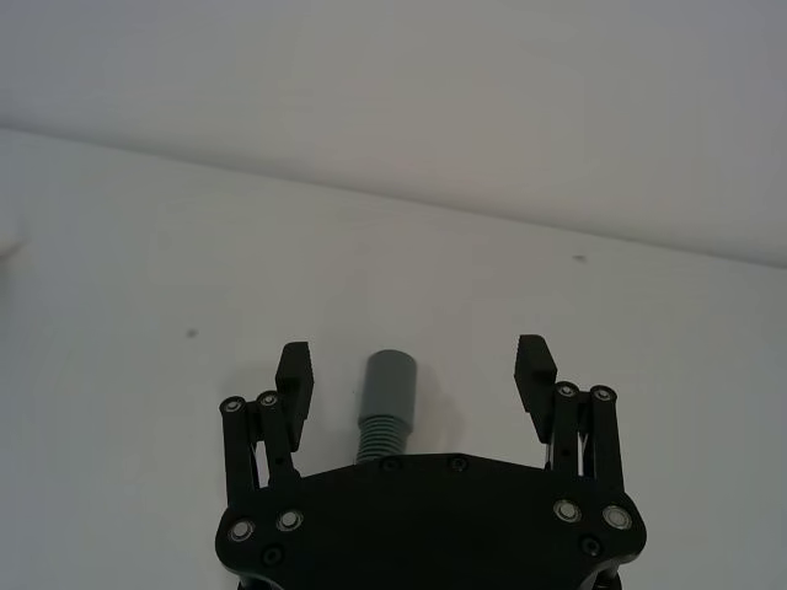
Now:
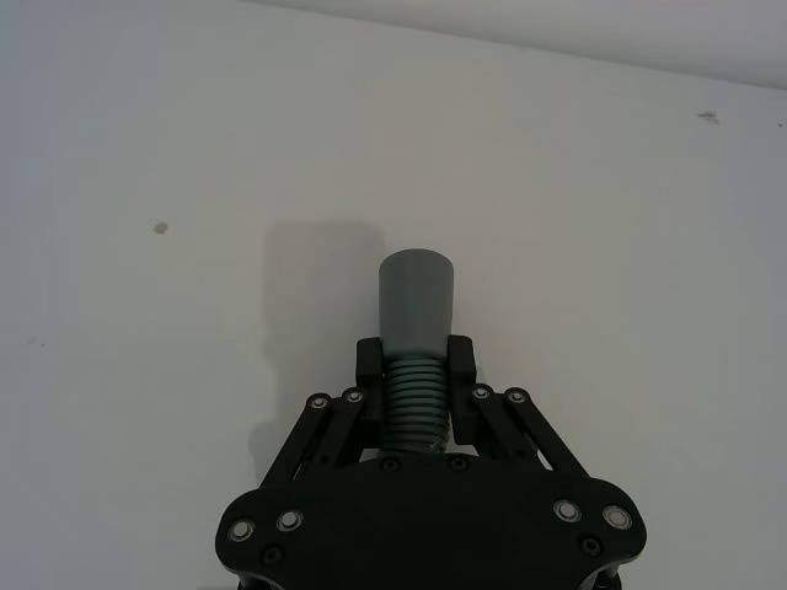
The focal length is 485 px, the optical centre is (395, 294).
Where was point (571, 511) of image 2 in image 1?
on the gripper
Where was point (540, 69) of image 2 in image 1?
[467, 230]
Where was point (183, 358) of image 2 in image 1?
[206, 434]
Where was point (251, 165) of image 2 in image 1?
[258, 294]
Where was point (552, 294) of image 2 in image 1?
[477, 388]
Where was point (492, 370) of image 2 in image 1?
[434, 442]
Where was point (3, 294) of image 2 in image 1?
[66, 386]
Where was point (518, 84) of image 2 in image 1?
[451, 240]
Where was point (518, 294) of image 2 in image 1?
[452, 388]
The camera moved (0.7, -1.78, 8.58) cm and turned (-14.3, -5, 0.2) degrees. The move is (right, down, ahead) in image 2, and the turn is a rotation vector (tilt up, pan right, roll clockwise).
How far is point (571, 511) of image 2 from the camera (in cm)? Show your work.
Match in image 1: it moves with the camera, so can't triangulate
Depth by eye ≈ 10.6 cm
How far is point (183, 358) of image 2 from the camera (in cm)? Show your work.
Match in image 1: (206, 434)
Lens distortion: small
With the camera's turn undone = (206, 434) rotated by (14.3, 5, -0.2) degrees = (260, 308)
Shift in x = 260 − 183 = 77 px
Pixels from centre = 260 − 395 = -135 px
Depth = (focal length × move right − pixels from centre × move ahead) ÷ shift = (485 × 0.7 − (-135) × 8.58) ÷ 77 = (339.5 − (-1158.3)) ÷ 77 = 1497.8 ÷ 77 = 19.5 cm
